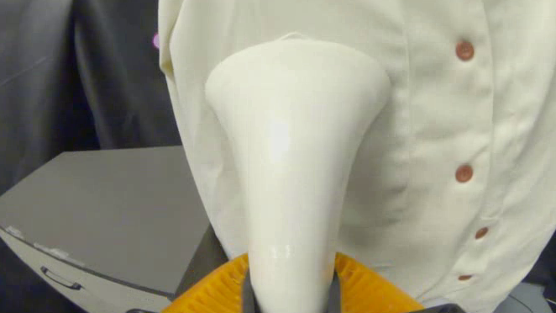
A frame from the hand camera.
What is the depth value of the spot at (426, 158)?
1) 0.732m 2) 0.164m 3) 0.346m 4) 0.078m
2
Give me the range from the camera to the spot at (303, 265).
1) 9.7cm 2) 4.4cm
1
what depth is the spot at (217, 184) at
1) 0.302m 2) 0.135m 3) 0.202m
3
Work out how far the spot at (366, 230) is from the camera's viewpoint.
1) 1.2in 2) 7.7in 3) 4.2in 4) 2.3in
2
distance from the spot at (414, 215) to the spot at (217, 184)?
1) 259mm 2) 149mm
2
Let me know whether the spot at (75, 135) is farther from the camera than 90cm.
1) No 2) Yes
1
